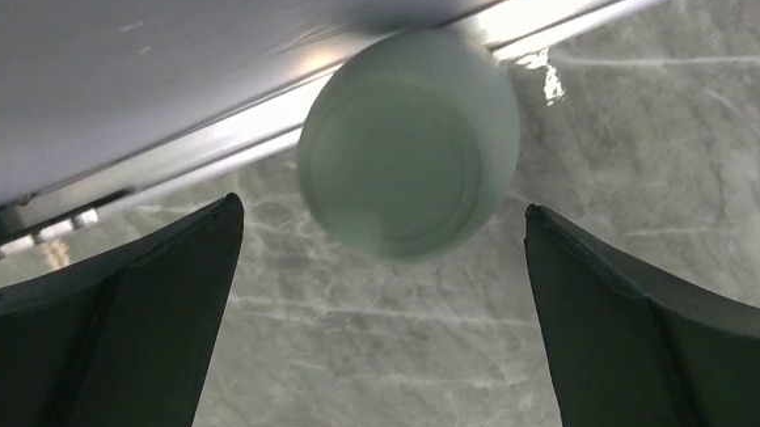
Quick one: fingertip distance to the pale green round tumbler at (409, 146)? 2.6 cm.
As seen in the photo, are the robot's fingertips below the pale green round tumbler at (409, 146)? Yes.
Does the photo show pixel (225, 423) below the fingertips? Yes.
